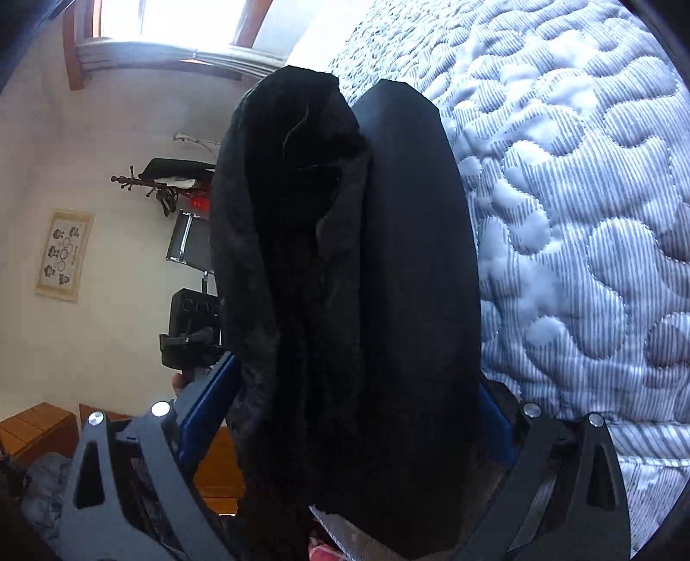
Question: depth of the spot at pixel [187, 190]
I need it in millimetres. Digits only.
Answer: 1936

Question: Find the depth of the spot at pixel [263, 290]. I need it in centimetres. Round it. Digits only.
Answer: 8

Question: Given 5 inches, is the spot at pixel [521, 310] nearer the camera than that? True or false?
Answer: True.

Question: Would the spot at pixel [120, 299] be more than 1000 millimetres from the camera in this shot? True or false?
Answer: True.

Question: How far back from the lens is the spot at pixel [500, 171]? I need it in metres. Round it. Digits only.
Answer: 0.08

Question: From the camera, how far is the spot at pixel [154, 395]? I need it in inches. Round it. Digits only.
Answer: 75

